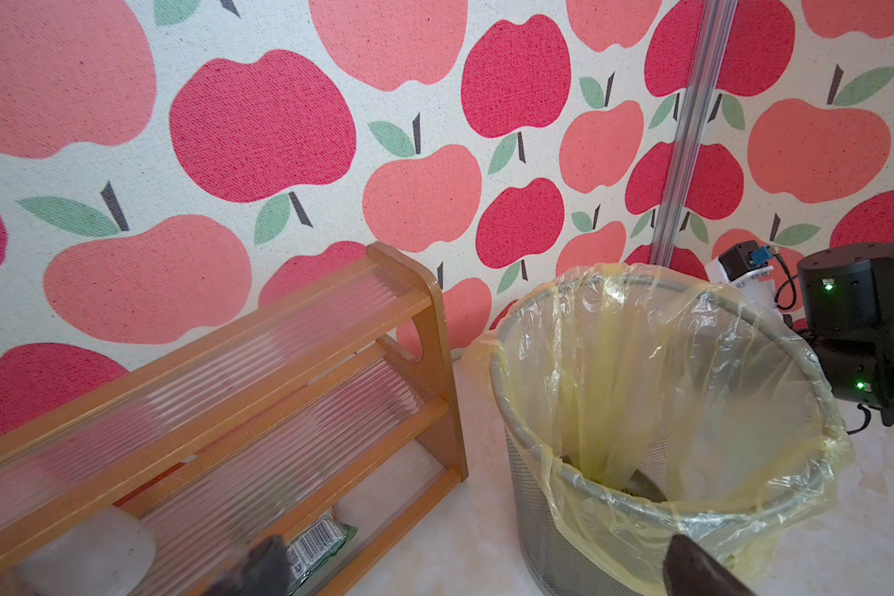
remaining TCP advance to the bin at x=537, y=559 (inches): 7.6
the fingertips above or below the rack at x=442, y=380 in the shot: below
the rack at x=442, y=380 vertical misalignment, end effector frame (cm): down by 13.2
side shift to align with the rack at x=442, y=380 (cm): left by 3.7
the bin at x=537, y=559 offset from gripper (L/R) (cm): right by 6.2
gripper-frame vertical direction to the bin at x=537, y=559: down
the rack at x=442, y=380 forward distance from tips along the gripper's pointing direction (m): 0.275
